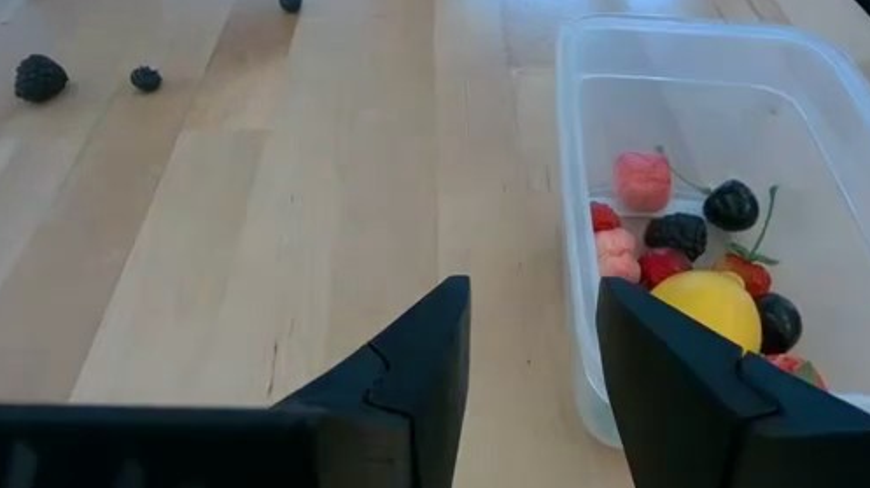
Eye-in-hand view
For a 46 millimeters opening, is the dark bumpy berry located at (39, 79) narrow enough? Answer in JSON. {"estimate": true}
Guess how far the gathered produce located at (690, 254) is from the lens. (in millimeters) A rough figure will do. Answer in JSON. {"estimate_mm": 270}
